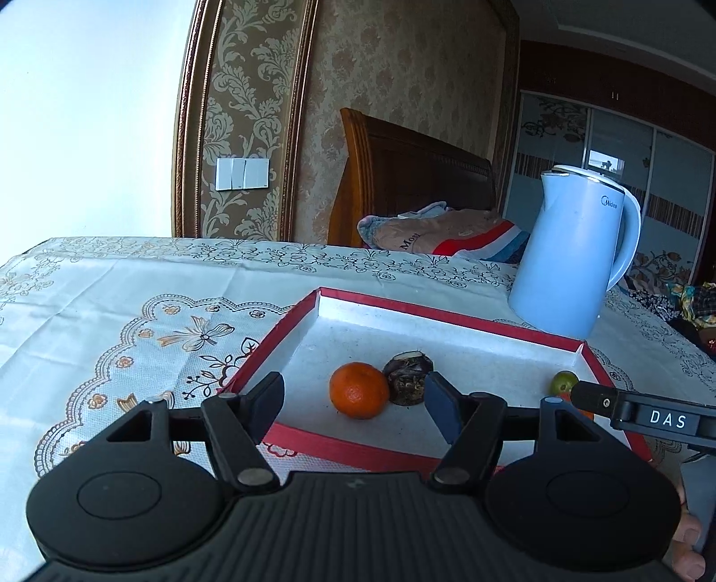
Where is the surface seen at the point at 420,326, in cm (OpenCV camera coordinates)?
(7.1, 3.1, 35.2)

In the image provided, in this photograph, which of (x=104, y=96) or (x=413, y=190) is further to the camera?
(x=413, y=190)

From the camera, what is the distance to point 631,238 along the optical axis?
0.397 meters

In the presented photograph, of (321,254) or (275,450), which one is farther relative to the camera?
(321,254)

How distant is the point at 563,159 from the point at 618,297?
3.118 metres

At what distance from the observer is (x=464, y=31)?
1.575 meters

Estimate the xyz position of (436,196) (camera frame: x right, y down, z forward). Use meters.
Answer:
(0.433, -0.535, 1.689)

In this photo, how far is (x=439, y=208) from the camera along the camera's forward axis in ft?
5.342

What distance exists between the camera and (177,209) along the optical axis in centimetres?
75.4

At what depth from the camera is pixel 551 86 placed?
2622 millimetres

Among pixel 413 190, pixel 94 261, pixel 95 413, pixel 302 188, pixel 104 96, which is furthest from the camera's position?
pixel 413 190

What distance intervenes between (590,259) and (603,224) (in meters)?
0.053

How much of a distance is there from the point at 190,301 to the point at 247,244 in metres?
0.235

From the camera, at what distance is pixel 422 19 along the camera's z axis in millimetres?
1252

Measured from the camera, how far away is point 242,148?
841 mm

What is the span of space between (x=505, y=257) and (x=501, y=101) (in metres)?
1.835

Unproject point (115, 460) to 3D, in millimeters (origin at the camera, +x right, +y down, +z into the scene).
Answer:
(-53, 36, 54)

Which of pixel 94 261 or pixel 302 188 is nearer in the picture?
pixel 94 261

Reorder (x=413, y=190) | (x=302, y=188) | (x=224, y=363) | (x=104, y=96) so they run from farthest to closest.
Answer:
(x=413, y=190) → (x=302, y=188) → (x=104, y=96) → (x=224, y=363)

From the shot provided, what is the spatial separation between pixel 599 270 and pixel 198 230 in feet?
2.962

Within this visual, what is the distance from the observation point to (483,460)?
2.54 inches

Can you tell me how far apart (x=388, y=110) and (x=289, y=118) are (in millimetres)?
613

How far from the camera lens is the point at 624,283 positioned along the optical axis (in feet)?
4.827
